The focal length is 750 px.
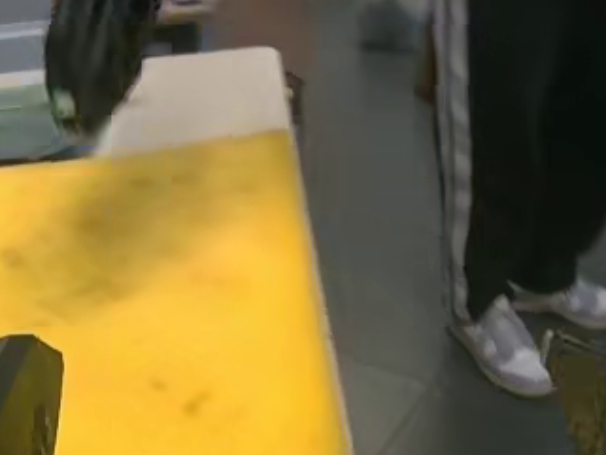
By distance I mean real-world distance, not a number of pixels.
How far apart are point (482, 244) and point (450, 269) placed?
0.081 metres

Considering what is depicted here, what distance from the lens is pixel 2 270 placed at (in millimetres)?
303

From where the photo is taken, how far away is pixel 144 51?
0.849 feet

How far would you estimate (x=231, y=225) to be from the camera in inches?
13.23

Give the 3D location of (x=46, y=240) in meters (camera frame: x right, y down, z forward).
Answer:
(-0.114, 0.005, 0.323)

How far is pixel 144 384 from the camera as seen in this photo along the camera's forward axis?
245mm

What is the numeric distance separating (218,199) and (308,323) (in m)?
0.106

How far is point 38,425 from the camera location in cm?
8.5

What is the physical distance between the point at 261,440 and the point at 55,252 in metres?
0.142

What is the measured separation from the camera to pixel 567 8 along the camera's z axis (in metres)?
1.020

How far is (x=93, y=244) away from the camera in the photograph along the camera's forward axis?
12.68 inches

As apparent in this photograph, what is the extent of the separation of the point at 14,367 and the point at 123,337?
0.192 meters

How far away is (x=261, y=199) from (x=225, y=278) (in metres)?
0.068

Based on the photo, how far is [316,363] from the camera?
255 millimetres

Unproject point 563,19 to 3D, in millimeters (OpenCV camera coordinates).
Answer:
(328, -263, 1017)

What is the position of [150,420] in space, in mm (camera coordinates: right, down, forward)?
(-48, 60, 229)

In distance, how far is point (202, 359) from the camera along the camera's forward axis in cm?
25.6
